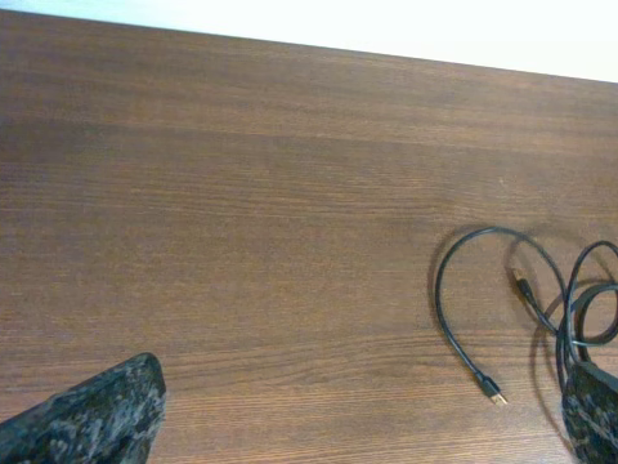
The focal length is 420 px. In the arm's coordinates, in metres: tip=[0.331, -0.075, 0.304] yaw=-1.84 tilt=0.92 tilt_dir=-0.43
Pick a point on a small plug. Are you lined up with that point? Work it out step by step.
Small plug: pixel (493, 395)
Spot straight below the gripper: (297, 418)
Offset right in the image ≈ 0.193 m
Offset up in the image ≈ 0.023 m
Image right, in the arm's axes = (cos(yaw), sin(yaw)) = (cos(-1.84), sin(-1.84)) = (-0.266, -0.964)
Image up, in the arm's axes = (-sin(yaw), cos(yaw)) = (0.964, -0.266)
Move = offset right × image right + offset up × image up = 0.193 × (-0.266, -0.964) + 0.023 × (0.964, -0.266) = (-0.029, -0.192) m
Target = tip + move = (0.331, -0.075) + (-0.029, -0.192) = (0.302, -0.267) m
Distance to move = √((-0.029)² + (-0.192)²) = 0.194 m
Lined up (within 0.02 m)? 0.194 ≥ 0.02, so no
